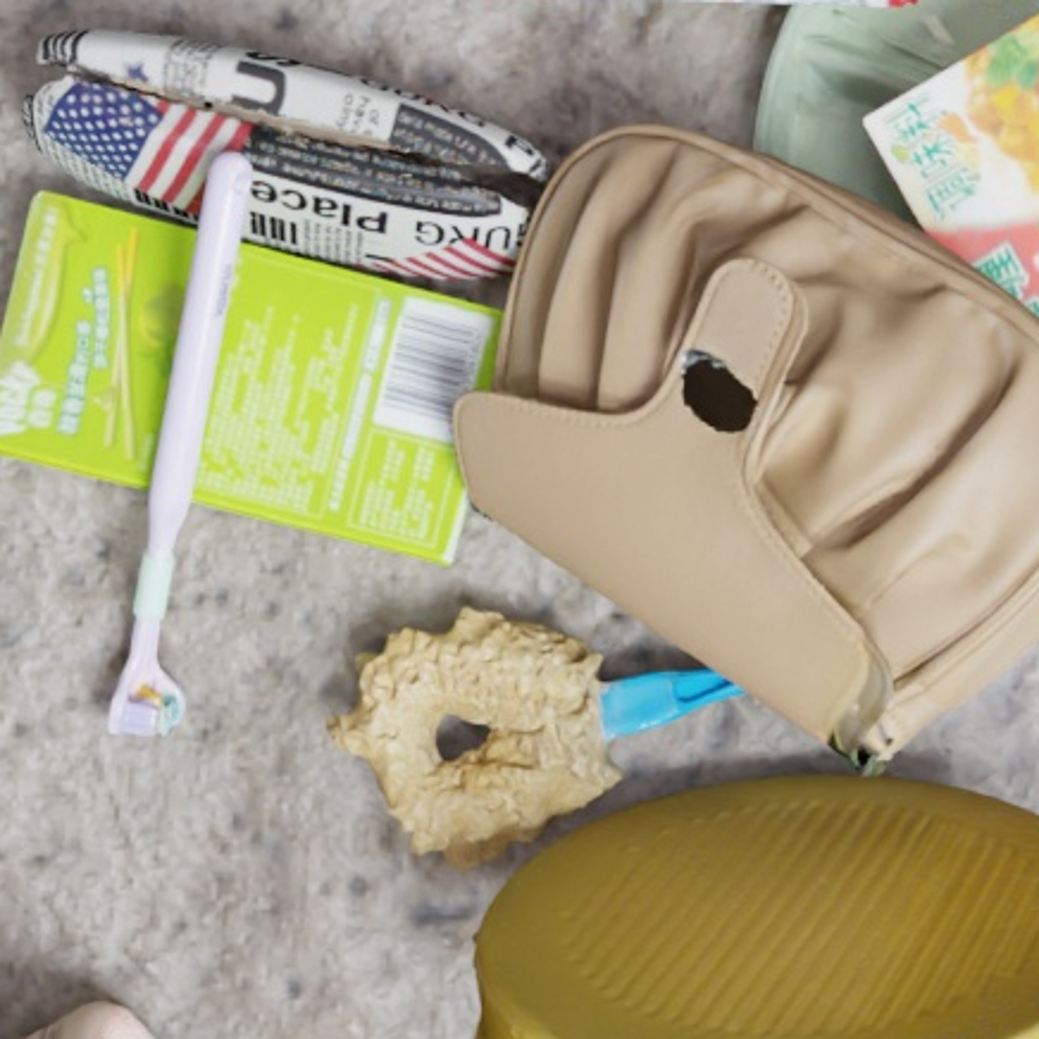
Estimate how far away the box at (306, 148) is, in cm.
68.9
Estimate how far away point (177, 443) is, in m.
0.671
